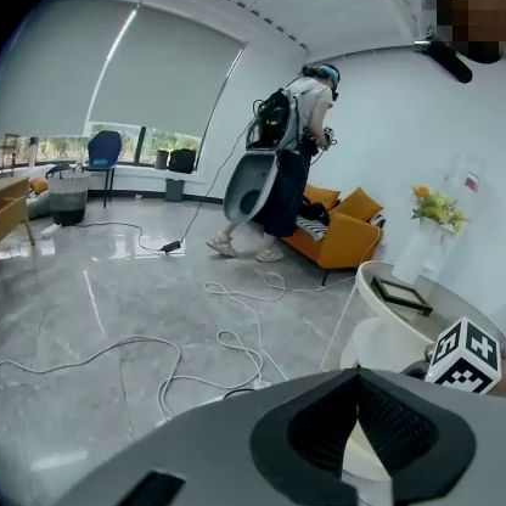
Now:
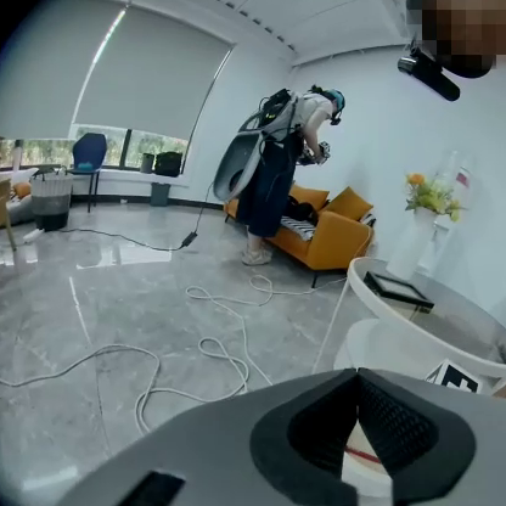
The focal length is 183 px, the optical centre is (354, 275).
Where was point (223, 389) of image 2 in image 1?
[239, 378]
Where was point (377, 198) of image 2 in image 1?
[387, 202]
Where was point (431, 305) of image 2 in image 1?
[432, 310]
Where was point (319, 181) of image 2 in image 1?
[330, 181]
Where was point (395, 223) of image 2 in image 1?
[405, 224]
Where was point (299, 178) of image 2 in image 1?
[312, 178]
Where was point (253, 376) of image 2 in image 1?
[267, 366]
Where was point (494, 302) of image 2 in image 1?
[498, 306]
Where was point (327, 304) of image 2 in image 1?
[337, 302]
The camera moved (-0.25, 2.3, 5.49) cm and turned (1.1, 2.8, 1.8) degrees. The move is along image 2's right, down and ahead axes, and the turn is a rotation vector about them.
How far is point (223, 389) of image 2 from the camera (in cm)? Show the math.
Match in image 1: (239, 378)
Lens distortion: too large to triangulate
Depth ≈ 44.4 cm
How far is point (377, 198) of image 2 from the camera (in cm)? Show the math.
Match in image 1: (387, 202)
Lens distortion: small
With the camera's turn undone = (387, 202) rotated by (-1.1, -2.8, -1.8) degrees = (375, 206)
Disparity in y = 206 - 198 = 8 px, too small to triangulate
Depth ≈ 161.8 cm
